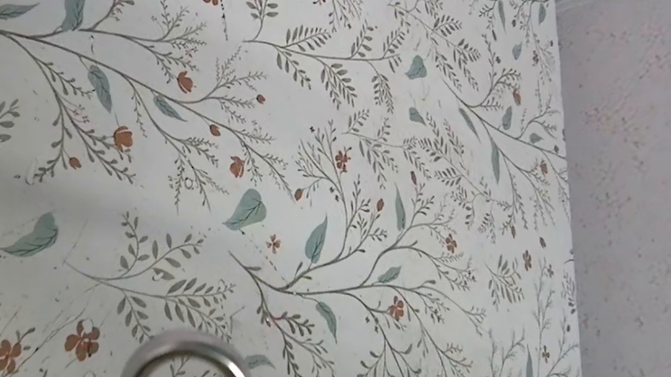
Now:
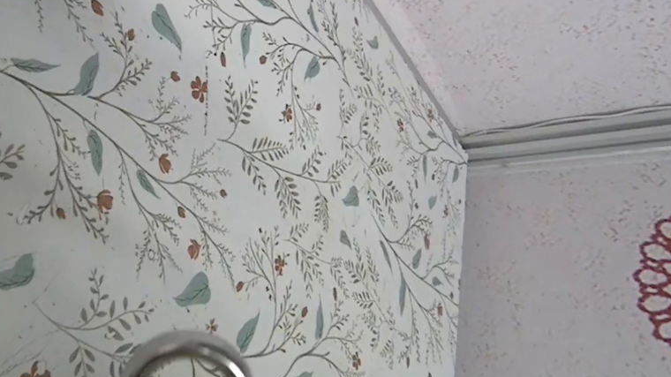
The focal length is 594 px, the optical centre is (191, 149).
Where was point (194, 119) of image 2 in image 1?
[210, 26]
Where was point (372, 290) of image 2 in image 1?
[457, 164]
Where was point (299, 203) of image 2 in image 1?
[354, 89]
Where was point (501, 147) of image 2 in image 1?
out of view
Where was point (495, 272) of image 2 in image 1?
[604, 113]
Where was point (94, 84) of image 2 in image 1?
[84, 14]
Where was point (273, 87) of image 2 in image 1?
out of view
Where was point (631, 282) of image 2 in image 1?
out of view
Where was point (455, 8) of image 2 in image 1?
out of view
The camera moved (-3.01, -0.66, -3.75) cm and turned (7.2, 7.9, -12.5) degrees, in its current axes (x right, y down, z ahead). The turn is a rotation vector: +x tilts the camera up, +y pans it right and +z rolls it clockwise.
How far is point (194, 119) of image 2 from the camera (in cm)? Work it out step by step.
Match in image 1: (210, 26)
Lens distortion: small, but non-square pixels can throw off triangulation
Depth ≈ 39.6 cm
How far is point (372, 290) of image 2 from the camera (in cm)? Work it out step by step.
Match in image 1: (457, 164)
Lens distortion: small, but non-square pixels can throw off triangulation
Depth ≈ 55.5 cm
